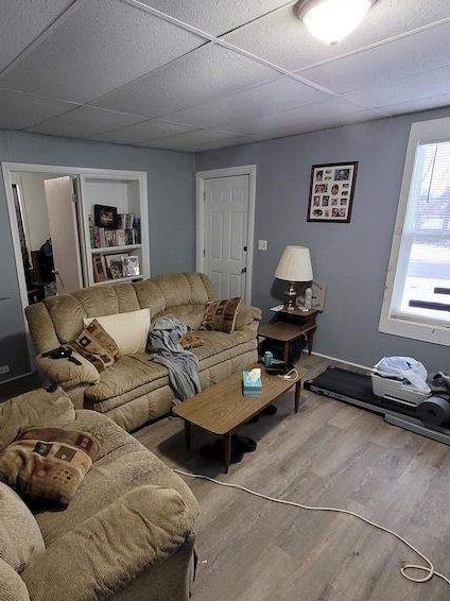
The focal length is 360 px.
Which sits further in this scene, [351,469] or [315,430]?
[315,430]

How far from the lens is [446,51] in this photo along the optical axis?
2.08m

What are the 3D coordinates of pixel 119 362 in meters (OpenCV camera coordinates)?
(-0.91, 0.54, 2.89)

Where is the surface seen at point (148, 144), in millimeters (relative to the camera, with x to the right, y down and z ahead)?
(-929, -1770, 4258)

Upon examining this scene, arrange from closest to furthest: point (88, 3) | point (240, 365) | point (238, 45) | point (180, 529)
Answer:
1. point (180, 529)
2. point (88, 3)
3. point (238, 45)
4. point (240, 365)

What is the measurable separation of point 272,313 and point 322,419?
6.22 feet

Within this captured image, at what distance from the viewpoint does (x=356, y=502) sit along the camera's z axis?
2.06m

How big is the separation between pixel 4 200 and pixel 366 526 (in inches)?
150

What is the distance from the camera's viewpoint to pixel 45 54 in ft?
5.74

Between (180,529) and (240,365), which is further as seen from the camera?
(240,365)

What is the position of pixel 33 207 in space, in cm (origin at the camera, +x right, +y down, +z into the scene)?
(-285, -134, 510)

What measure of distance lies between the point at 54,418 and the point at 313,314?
3017 mm

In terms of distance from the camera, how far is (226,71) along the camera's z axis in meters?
2.15

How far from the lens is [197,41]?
178cm

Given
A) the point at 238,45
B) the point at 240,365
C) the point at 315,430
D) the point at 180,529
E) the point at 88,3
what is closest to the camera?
the point at 180,529

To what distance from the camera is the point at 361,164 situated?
146 inches

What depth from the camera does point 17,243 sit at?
131 inches

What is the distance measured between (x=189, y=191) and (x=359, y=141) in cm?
221

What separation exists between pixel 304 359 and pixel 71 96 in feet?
10.7

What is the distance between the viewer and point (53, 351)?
8.47ft

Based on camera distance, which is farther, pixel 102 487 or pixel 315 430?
pixel 315 430

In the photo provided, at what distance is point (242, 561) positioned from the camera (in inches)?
64.6

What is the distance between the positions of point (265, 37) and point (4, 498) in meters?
2.20
